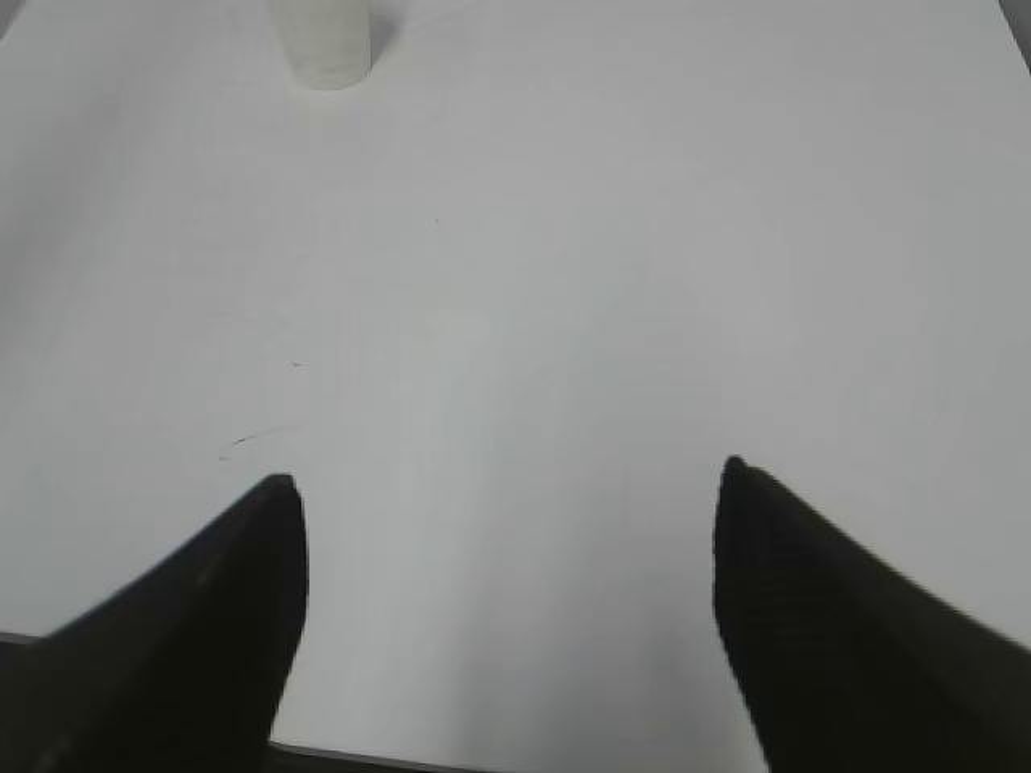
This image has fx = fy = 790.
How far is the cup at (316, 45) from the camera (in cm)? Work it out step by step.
Real span: about 5.4 cm
Edges: (282, 45), (371, 45)
Span in the image = 371 - 282 = 89 px
Depth = focal length * real span / span in the image = 790 * 5.4 / 89 = 47.9 cm
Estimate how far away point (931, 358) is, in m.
0.386
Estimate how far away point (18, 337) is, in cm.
38.3
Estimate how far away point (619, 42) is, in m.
0.544
